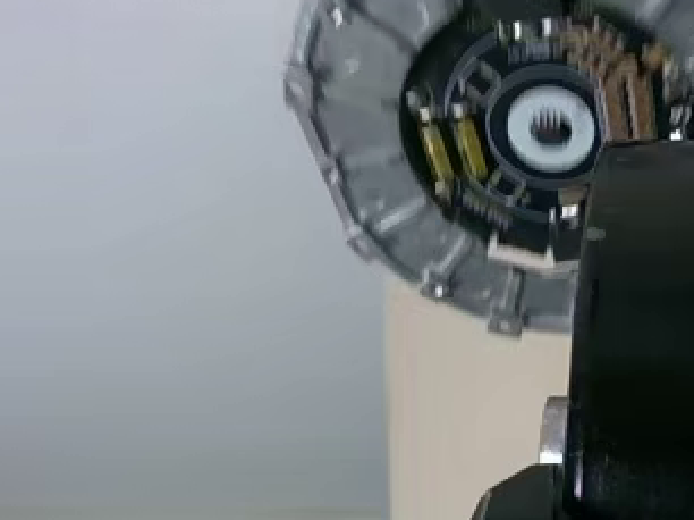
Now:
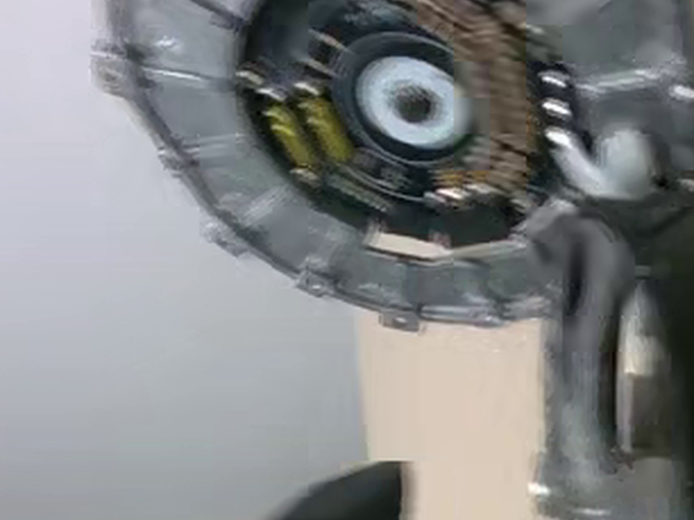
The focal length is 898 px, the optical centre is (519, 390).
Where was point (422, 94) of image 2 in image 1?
[561, 121]
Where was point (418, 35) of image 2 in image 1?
[567, 69]
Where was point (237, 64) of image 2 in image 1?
[402, 87]
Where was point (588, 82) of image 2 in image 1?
out of view
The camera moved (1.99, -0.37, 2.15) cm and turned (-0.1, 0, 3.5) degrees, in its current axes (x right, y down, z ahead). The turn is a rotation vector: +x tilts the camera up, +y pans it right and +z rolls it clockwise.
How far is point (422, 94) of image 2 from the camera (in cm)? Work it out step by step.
In image 1: (561, 121)
Lens distortion: small
Without the rotation = (561, 121) rotated by (0.1, 0, -3.5) degrees = (544, 117)
Disparity in x = 544 - 422 = 122 px
Pixels from centre = 544 - 519 = 25 px
Depth = (focal length * move right - pixels from centre * move ahead) / disparity = (898 * 1.99 - 25 * 2.15) / 122 = (1787.02 - 53.75) / 122 = 1733.27 / 122 = 14.2 cm
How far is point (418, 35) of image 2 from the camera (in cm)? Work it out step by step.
In image 1: (567, 69)
Lens distortion: small
Without the rotation = (567, 69) rotated by (0.1, 0, -3.5) degrees = (547, 65)
Disparity in x = 547 - 418 = 129 px
Pixels from centre = 547 - 519 = 28 px
Depth = (focal length * move right - pixels from centre * move ahead) / disparity = (898 * 1.99 - 28 * 2.15) / 129 = (1787.02 - 60.2) / 129 = 1726.82 / 129 = 13.4 cm
